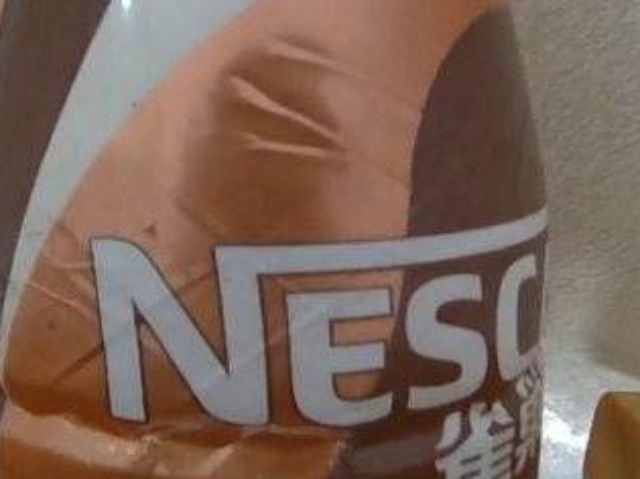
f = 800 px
Who's closer to the camera, the spot at (x=563, y=7) or the spot at (x=104, y=346)?
=> The spot at (x=104, y=346).
Can you measure the spot at (x=104, y=346) to the spot at (x=141, y=155)?
=> 0.014 m.
I'm trying to figure out if the spot at (x=364, y=51) or the spot at (x=602, y=120) is closer to the camera. Which?
=> The spot at (x=364, y=51).
Please determine how far apart the spot at (x=364, y=51) and the spot at (x=602, y=120) are.
=> 0.051 m.
Tell me the distance from the camera to the spot at (x=553, y=33).
=> 0.093 m.
How far from the camera would you say the spot at (x=141, y=155) is?
=> 0.055 m.
